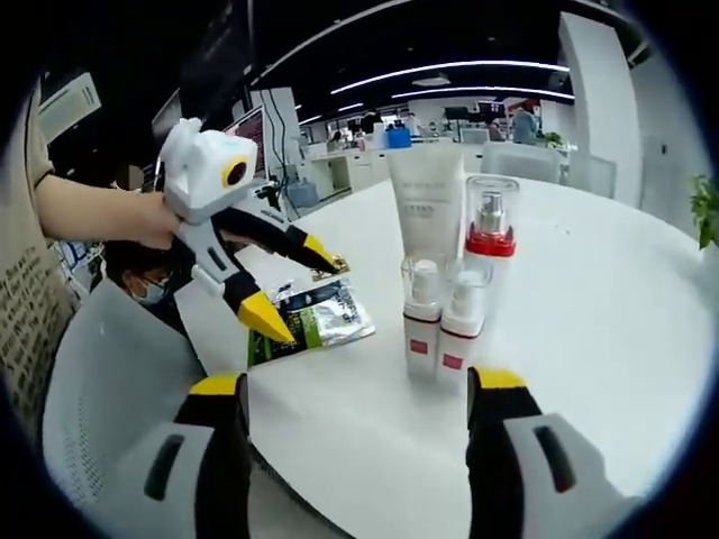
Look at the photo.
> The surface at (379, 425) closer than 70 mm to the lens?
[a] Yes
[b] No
b
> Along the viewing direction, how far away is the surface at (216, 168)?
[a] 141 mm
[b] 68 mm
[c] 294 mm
a
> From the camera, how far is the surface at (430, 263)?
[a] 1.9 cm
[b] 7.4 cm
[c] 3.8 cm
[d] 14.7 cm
d
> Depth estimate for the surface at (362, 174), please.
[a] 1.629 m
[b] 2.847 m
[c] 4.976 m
b
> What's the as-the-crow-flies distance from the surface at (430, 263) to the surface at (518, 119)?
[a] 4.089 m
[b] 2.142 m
a
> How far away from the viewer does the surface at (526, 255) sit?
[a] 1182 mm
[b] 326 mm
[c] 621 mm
b
